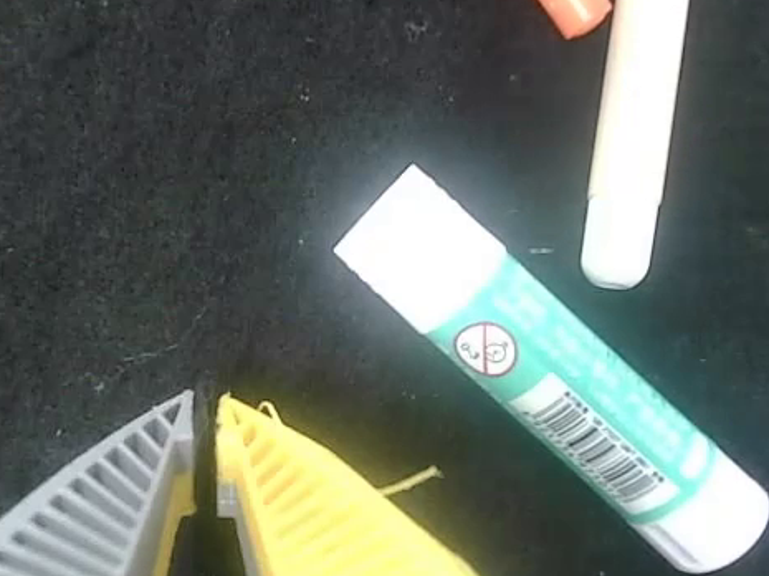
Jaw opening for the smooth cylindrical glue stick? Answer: 18 mm.
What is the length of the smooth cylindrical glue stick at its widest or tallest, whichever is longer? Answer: 80 mm.
